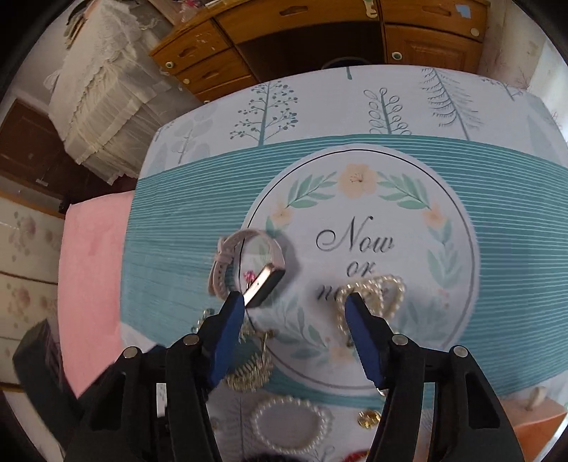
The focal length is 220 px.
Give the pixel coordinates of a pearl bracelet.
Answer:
[289,425]

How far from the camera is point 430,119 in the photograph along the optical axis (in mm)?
151

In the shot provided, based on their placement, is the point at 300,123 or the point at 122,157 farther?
the point at 122,157

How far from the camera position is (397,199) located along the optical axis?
0.152 m

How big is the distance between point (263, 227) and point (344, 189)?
2.99 inches

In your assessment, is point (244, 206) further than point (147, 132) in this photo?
No

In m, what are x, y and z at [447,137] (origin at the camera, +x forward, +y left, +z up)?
(0.144, -0.141, 0.098)

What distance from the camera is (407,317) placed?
134 mm

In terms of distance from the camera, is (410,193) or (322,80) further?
(322,80)

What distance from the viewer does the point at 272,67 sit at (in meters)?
0.646

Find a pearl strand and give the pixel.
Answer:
(376,295)

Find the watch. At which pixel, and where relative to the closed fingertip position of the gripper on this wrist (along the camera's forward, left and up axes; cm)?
[249, 267], offset (5.4, 3.9, 1.7)

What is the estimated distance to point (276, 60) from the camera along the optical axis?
62.2 centimetres

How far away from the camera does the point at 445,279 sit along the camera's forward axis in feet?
0.424

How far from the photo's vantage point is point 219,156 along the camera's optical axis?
22.4cm

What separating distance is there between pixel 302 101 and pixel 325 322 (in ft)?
0.727

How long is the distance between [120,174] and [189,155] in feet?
5.662

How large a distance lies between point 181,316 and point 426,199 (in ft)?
0.835

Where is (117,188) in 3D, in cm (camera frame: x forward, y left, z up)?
(149.2, 164.6, 52.6)

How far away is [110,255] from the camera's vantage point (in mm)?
513
